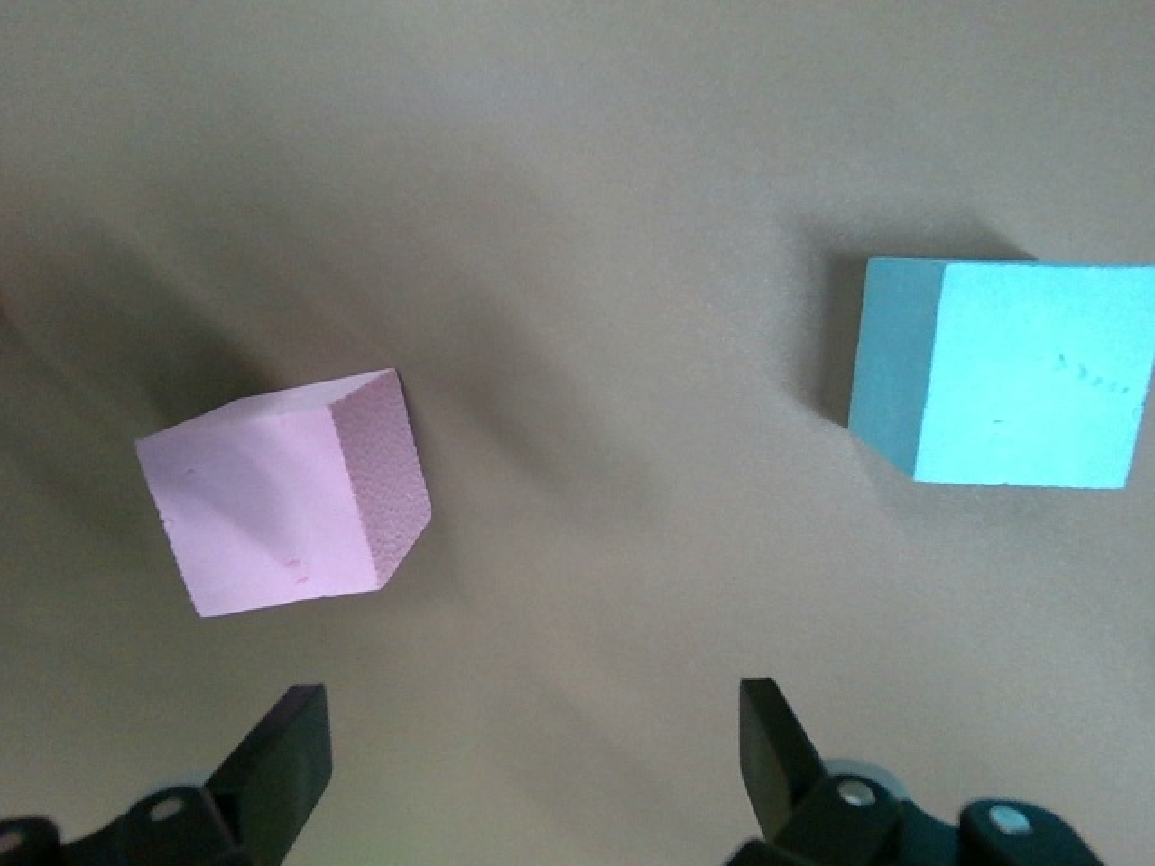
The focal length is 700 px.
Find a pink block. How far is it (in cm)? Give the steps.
Pixel: (291, 495)
Edge pixels: (167, 529), (419, 467)
Span in pixels = sqrt((419 - 167)^2 + (529 - 467)^2) = 260 px
True span: about 8.1 cm
Depth = focal length * true span / span in pixels = 700 * 8.1 / 260 = 21.8 cm
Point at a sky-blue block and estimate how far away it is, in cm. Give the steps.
Pixel: (1004, 370)
Edge pixels: (999, 485), (1006, 263)
Span in pixels = sqrt((1006 - 999)^2 + (485 - 263)^2) = 222 px
True span: about 6.1 cm
Depth = focal length * true span / span in pixels = 700 * 6.1 / 222 = 19.2 cm
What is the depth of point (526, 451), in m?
0.26
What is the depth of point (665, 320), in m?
0.24
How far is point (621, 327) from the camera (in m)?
0.24
